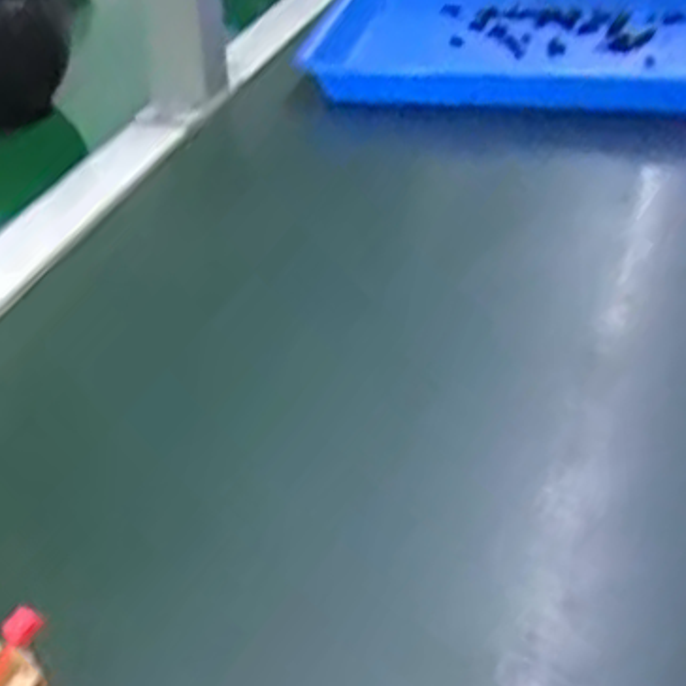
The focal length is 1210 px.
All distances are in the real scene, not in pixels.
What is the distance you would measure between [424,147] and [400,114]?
2.7cm

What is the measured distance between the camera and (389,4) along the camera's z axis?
36.40 inches

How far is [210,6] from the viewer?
0.77 meters

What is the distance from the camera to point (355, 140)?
2.708 ft

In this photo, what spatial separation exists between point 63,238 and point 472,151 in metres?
0.30

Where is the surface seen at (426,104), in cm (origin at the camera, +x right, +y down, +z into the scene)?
(5.4, -15.3, 79.0)

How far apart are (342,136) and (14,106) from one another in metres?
0.21

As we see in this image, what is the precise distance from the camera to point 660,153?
2.394ft

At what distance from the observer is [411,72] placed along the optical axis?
2.734ft

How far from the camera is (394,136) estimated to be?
0.81 m

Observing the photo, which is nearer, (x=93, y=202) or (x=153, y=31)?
(x=93, y=202)

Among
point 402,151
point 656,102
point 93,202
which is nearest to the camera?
point 93,202

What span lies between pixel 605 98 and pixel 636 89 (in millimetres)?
25

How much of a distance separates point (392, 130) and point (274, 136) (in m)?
0.08

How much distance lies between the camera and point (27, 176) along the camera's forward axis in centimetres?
84.8

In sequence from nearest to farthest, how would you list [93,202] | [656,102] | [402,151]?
[93,202]
[656,102]
[402,151]

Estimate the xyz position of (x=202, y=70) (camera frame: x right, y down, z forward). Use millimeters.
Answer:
(-87, -169, 768)

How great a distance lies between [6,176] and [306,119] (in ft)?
0.68

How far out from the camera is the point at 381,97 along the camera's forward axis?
80.5 cm

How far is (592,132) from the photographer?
2.464ft

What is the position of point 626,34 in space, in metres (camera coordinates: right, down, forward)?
(0.211, -0.229, 0.911)

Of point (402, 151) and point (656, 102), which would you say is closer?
point (656, 102)
